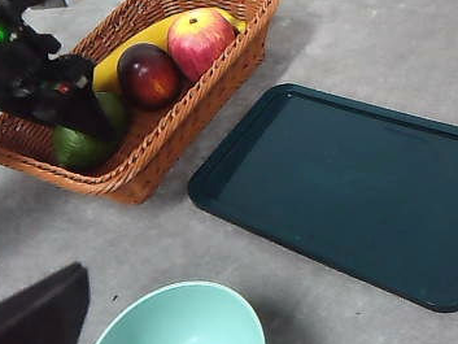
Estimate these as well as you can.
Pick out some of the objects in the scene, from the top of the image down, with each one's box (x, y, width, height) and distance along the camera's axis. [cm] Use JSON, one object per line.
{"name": "red apple", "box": [167, 8, 69, 74], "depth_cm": 57.1}
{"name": "yellow banana", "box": [92, 8, 155, 85], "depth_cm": 60.3}
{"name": "red apple", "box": [118, 43, 64, 66], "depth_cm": 57.4}

